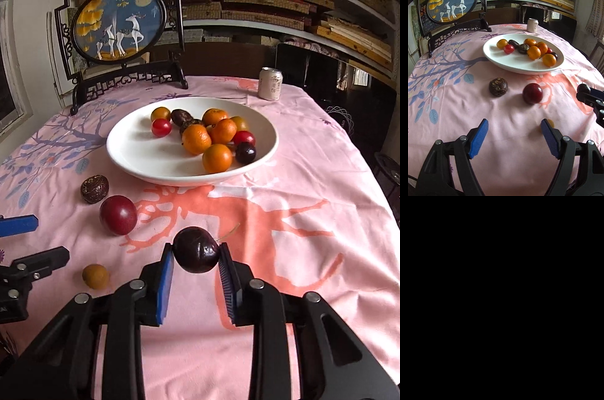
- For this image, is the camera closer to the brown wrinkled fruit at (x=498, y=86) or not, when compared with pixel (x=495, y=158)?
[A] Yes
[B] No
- B
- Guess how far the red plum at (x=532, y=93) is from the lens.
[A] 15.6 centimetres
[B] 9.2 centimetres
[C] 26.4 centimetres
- A
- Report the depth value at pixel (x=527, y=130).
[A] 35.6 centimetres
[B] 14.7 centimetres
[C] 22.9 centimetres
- B
